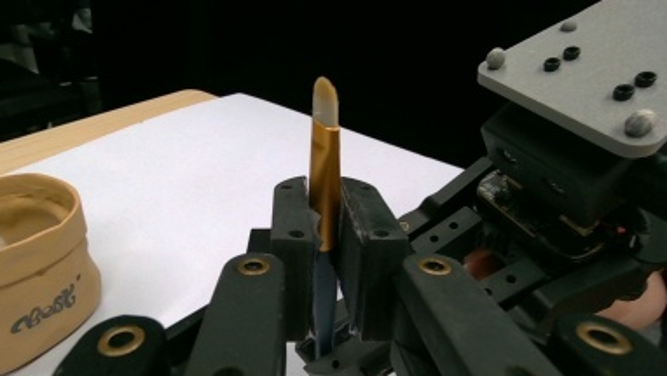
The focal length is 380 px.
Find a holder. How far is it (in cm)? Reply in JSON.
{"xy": [6, 280], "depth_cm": 17.2}
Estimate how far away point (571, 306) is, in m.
0.126
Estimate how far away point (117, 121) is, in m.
0.501
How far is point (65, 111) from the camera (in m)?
1.040
